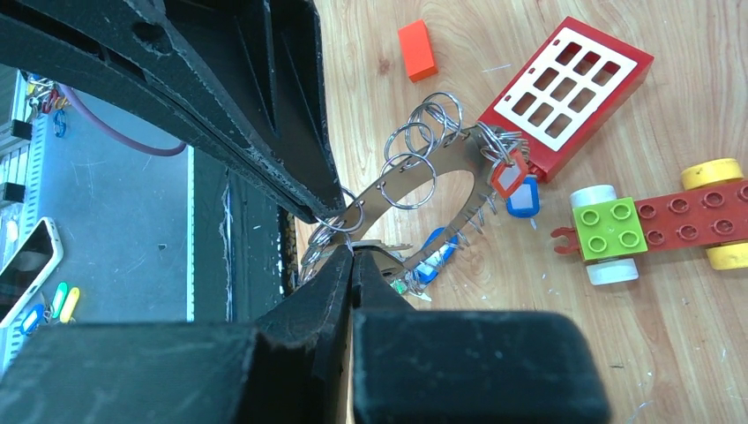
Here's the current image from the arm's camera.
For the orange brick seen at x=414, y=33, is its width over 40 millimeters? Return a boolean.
false
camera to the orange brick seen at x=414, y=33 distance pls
13.3 inches or so.
